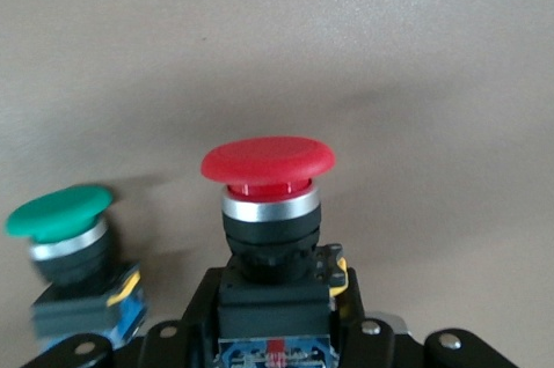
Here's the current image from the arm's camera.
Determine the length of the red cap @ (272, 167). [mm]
39 mm
